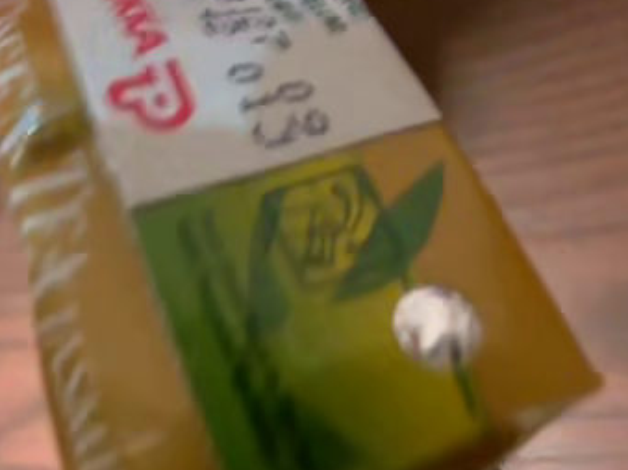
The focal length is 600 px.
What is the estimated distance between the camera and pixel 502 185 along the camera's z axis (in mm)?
156

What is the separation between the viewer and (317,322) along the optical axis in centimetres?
6.3

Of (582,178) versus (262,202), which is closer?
(262,202)

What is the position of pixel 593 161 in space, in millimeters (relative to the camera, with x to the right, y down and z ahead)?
(70, -18, 150)

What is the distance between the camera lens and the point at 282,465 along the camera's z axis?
0.191ft

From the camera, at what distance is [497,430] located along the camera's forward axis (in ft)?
0.195

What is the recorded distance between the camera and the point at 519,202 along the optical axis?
15.8 cm

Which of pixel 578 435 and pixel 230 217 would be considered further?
pixel 578 435

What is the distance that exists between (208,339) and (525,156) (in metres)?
0.113

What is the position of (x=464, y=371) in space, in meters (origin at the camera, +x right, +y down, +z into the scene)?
(0.015, 0.014, 0.061)

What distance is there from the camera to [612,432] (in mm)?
197

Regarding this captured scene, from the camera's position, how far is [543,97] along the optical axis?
0.143 metres

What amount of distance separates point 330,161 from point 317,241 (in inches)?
0.41

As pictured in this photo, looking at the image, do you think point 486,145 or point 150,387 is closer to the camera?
point 150,387

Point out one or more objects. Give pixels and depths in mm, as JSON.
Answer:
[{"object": "carton", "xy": [289, 250], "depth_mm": 66}]

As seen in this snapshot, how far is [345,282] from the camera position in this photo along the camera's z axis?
0.212 ft

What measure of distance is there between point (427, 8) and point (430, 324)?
96mm

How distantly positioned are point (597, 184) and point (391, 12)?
0.225ft
